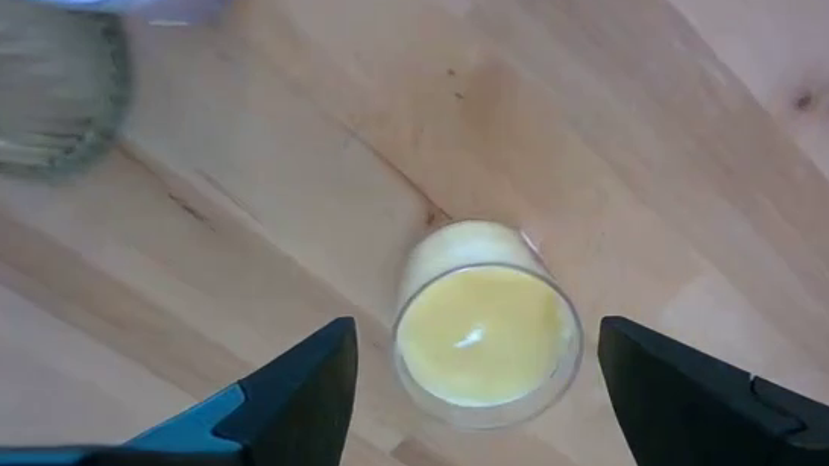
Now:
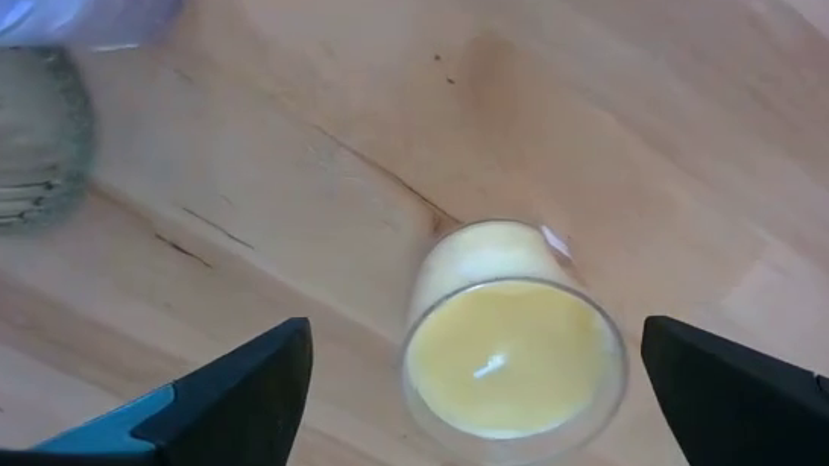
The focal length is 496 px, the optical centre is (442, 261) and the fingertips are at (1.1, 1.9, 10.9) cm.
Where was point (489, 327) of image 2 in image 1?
[471, 306]
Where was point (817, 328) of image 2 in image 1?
[736, 344]
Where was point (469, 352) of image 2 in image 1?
[451, 326]
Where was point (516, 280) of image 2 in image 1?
[503, 266]
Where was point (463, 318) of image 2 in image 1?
[451, 295]
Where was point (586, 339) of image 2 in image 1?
[550, 325]
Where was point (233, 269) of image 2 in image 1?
[235, 234]
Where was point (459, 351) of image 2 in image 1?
[443, 324]
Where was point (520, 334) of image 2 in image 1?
[495, 315]
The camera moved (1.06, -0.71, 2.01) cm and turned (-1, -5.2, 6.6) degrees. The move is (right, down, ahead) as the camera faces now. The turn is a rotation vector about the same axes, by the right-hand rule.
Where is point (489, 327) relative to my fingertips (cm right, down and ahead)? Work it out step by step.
Same point in image 1: (471, 306)
Lens distortion: small
Corrected for the turn = (471, 306) rotated by (1, 5.2, -6.6) degrees = (521, 291)
Shift in y = 291 - 327 = -36 px
Pixels from centre = 291 - 261 = 30 px
Depth = (focal length * move down - pixels from centre * move ahead) / shift = (496 * (-0.71) - 30 * 2.01) / (-36) = (-352.16 - 60.3) / (-36) = -412.46 / (-36) = 11.5 cm
Right of the camera = (x - centre x) * depth / focal length = (489 - 442) * 11.5 / 496 = 1.1 cm
Down from the camera = (y - centre y) * depth / focal length = (327 - 261) * 11.5 / 496 = 1.5 cm
Offset = (right, down, depth) - fingertips = (1.1, 1.5, 11.5) - (1.1, 1.9, 10.9) = (0.0, -0.4, 0.6) cm
Is that point where the fingertips would close? maybe
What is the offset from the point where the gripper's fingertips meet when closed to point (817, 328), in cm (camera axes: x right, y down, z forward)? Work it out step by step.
Same point in image 1: (736, 344)
Lens distortion: small
Corrected for the turn = (736, 344) rotated by (1, 5.2, -6.6) degrees = (807, 301)
Shift in y = 301 - 328 = -27 px
Pixels from centre = 301 - 261 = 40 px
Depth = (focal length * move down - pixels from centre * move ahead) / shift = (496 * (-0.71) - 40 * 2.01) / (-27) = (-352.16 - 80.4) / (-27) = -432.56 / (-27) = 16.0 cm
Right of the camera: about 12.3 cm
Down from the camera: about 2.2 cm
Offset = (right, down, depth) - fingertips = (12.3, 2.2, 16.0) - (1.1, 1.9, 10.9) = (11.2, 0.3, 5.1) cm
Is that point where the fingertips would close? no
